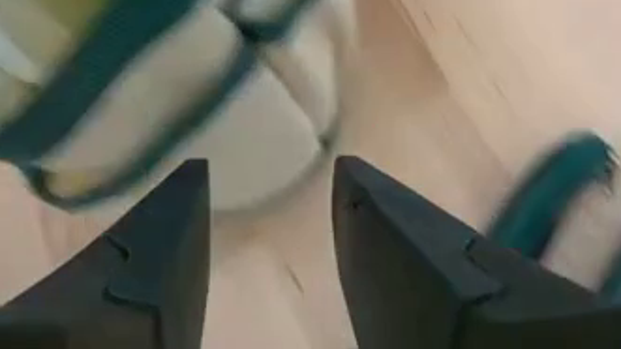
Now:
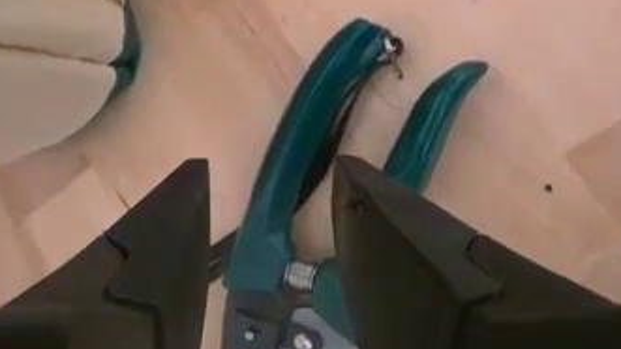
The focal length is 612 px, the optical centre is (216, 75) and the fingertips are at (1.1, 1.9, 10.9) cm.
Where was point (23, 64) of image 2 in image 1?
[286, 104]
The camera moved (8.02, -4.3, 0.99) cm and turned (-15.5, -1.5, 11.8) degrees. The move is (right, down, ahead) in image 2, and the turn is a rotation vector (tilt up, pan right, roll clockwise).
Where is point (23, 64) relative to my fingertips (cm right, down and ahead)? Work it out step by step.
Same point in image 1: (286, 104)
Lens distortion: small
Corrected for the turn = (286, 104) rotated by (15.5, 1.5, -11.8) degrees = (292, -80)
Parallax in x = 292 - 23 = 269 px
Pixels from centre = 292 - 216 = 76 px
Depth = (focal length * move right - pixels from centre * move ahead) / parallax = (612 * 8.02 - 76 * 0.99) / 269 = (4908.24 - 75.24) / 269 = 4833 / 269 = 18.0 cm
Right of the camera = (x - centre x) * depth / focal length = (23 - 216) * 18.0 / 612 = -5.7 cm
Down from the camera = (y - centre y) * depth / focal length = (64 - 75) * 18.0 / 612 = -0.3 cm
From the fingertips = (right, down, depth) - fingertips = (-5.7, -0.3, 18.0) - (1.1, 1.9, 10.9) = (-6.8, -2.2, 7.1) cm
Between the fingers? no
